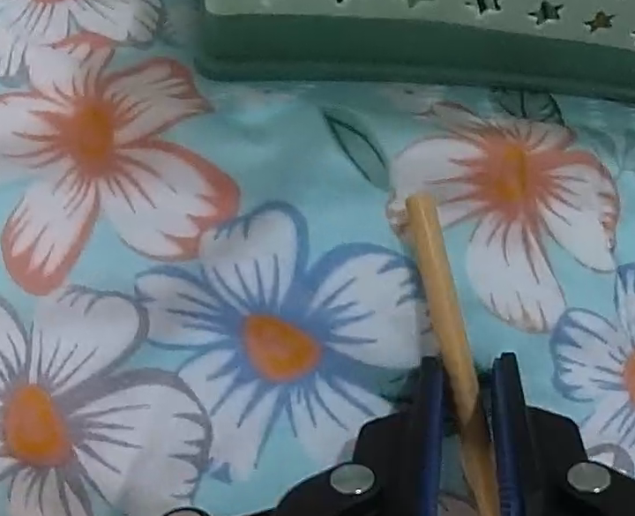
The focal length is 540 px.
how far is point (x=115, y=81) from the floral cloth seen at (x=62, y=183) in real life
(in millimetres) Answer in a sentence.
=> Measured in 3D, the distance from the floral cloth seen at (x=62, y=183) to point (x=115, y=81) is 29 mm.
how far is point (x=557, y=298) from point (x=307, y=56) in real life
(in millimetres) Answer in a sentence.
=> Measured in 3D, the distance from point (x=307, y=56) to point (x=557, y=298) is 92 mm.
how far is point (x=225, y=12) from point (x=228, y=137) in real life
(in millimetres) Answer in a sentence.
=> Measured in 3D, the distance from point (x=228, y=137) to point (x=225, y=12) is 32 mm.
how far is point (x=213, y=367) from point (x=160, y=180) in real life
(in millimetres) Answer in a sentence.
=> Measured in 3D, the distance from point (x=160, y=180) to point (x=213, y=367) is 44 mm.
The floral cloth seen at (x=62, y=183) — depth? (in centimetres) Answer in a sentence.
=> Seen from the camera, the floral cloth seen at (x=62, y=183) lies at a depth of 12.1 cm.
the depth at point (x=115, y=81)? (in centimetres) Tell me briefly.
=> The distance from the camera to point (x=115, y=81) is 12.8 cm.
